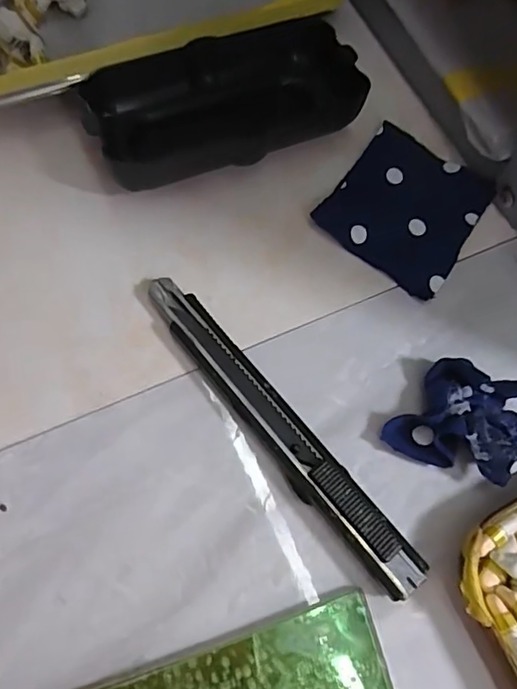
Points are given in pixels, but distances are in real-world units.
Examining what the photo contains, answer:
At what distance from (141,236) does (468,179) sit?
143mm

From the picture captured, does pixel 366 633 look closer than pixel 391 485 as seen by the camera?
Yes

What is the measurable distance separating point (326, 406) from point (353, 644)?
7.5 centimetres

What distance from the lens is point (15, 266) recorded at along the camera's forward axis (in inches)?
7.91

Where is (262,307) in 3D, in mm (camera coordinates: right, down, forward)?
(2, -14, 203)

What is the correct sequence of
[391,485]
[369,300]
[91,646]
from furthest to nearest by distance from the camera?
1. [369,300]
2. [391,485]
3. [91,646]

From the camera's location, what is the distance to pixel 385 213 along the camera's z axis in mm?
222

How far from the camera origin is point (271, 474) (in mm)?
179

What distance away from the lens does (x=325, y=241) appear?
216mm

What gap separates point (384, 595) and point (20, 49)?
264 mm

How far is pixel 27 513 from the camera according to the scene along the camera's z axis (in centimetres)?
16.9

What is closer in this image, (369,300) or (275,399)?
(275,399)

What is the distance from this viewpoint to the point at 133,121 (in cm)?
22.6

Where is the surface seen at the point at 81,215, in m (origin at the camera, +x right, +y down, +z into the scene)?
(-0.071, -0.052, 0.212)

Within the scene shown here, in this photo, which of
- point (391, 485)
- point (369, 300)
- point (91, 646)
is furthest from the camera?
point (369, 300)

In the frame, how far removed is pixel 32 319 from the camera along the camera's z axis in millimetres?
195

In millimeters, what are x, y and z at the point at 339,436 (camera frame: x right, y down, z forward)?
(29, 33, 187)

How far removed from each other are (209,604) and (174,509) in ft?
0.101

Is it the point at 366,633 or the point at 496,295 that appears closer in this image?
the point at 366,633

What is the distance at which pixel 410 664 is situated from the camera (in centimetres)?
16.3

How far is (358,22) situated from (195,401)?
7.99 inches

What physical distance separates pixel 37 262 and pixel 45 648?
13.1cm

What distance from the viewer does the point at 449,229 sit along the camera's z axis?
22.3 cm
